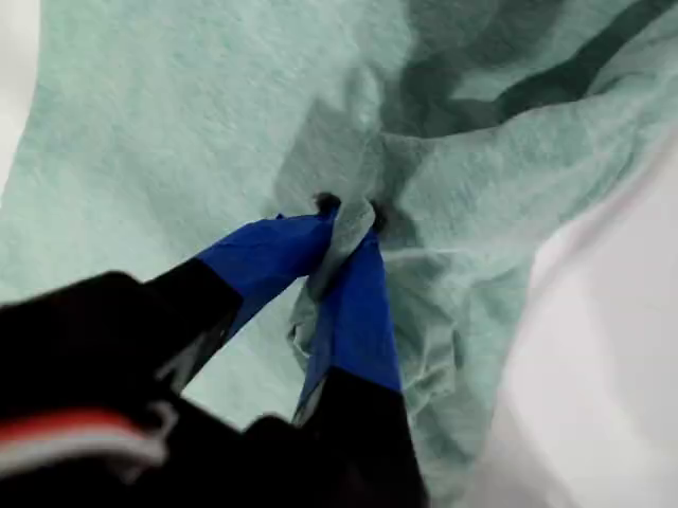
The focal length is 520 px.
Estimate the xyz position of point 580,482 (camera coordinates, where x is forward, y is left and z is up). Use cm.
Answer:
(19.7, -9.2, -8.6)

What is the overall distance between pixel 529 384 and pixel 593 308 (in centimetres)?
3.8

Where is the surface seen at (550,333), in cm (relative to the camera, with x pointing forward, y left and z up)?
(18.7, -7.7, -2.9)

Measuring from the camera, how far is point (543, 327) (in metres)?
0.187

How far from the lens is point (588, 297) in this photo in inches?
7.02

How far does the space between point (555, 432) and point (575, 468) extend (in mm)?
15

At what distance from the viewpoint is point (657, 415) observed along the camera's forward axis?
0.179 metres

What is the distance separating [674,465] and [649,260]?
2.90 inches

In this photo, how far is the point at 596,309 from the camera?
0.178 m

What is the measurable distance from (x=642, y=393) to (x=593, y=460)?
0.033 m

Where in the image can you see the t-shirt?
(160, 159)

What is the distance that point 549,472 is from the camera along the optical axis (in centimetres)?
20.2

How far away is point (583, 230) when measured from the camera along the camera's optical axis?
0.173 metres

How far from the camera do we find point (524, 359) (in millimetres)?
193

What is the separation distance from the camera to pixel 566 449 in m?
0.197
